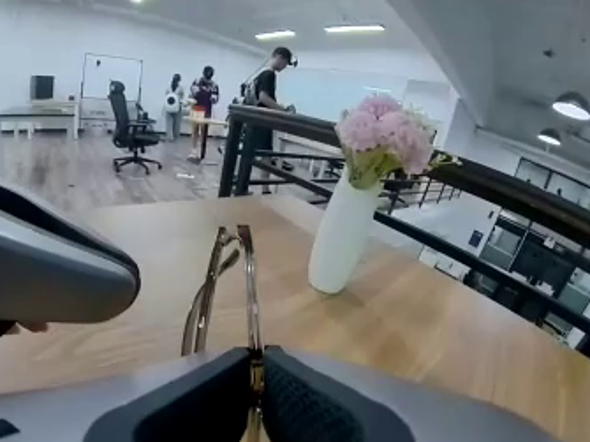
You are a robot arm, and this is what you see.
Planning a pinch grasp: is the vase narrower than the 0.15m finger gap? yes
Depth estimate for the vase, please. Roughly is fine. approx. 0.37m
